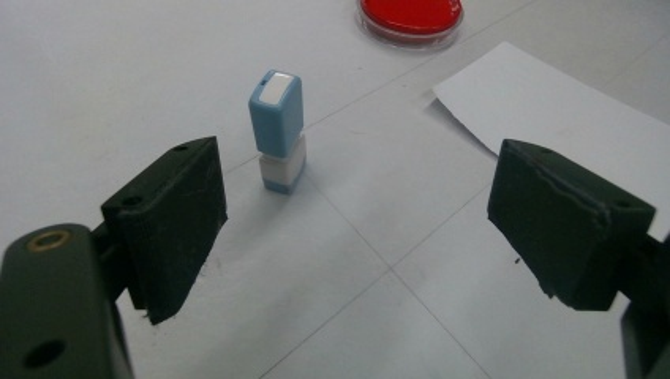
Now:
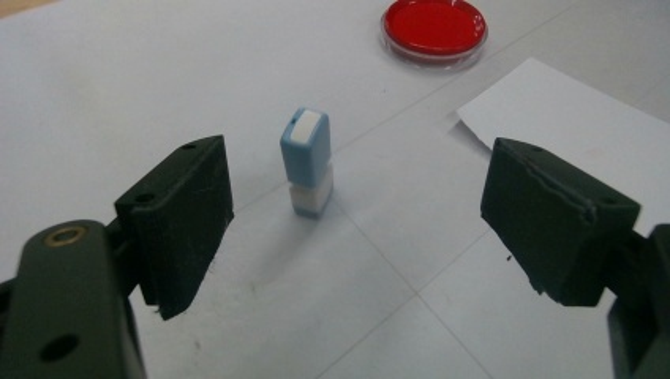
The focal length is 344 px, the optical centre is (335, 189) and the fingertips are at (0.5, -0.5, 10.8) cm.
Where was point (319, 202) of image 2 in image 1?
[291, 176]
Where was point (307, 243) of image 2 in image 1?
[278, 219]
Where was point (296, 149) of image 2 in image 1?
[265, 112]
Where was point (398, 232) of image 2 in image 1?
[373, 208]
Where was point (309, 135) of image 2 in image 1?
[280, 97]
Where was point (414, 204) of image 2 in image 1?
[390, 180]
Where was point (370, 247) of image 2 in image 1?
[343, 222]
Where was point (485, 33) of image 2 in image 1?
[461, 15]
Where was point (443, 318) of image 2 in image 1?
[417, 292]
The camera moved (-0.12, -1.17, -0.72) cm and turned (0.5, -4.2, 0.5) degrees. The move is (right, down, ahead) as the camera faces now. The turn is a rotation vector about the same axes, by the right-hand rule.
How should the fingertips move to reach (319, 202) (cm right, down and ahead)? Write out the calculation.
Same point in image 1: (291, 176)
Lens distortion: small
With the camera's turn undone = (291, 176) rotated by (-0.5, 4.2, -0.5) degrees = (316, 179)
Disparity in y = 179 - 202 = -23 px
Pixels from centre = 179 - 189 = -10 px
Depth = (focal length * move down - pixels from centre * move ahead) / disparity = (344 * (-1.17) - (-10) * (-0.72)) / (-23) = (-402.48 - 7.2) / (-23) = -409.68 / (-23) = 17.8 cm
Right of the camera = (x - centre x) * depth / focal length = (319 - 335) * 17.8 / 344 = -0.8 cm
Down from the camera = (y - centre y) * depth / focal length = (202 - 189) * 17.8 / 344 = 0.7 cm
From the fingertips = (right, down, depth) - fingertips = (-0.8, 0.7, 17.8) - (0.5, -0.5, 10.8) = (-1.3, 1.2, 7.0) cm
If I closed now, would that point be between the fingertips? no
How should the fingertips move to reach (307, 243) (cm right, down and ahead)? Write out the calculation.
Same point in image 1: (278, 219)
Lens distortion: small
With the camera's turn undone = (278, 219) rotated by (-0.5, 4.2, -0.5) degrees = (304, 222)
Disparity in y = 222 - 243 = -21 px
Pixels from centre = 222 - 189 = 33 px
Depth = (focal length * move down - pixels from centre * move ahead) / disparity = (344 * (-1.17) - 33 * (-0.72)) / (-21) = (-402.48 - (-23.76)) / (-21) = -378.72 / (-21) = 18.0 cm
Right of the camera = (x - centre x) * depth / focal length = (307 - 335) * 18.0 / 344 = -1.5 cm
Down from the camera = (y - centre y) * depth / focal length = (243 - 189) * 18.0 / 344 = 2.8 cm
From the fingertips = (right, down, depth) - fingertips = (-1.5, 2.8, 18.0) - (0.5, -0.5, 10.8) = (-2.0, 3.3, 7.2) cm
If I closed now, would that point be between the fingertips? no
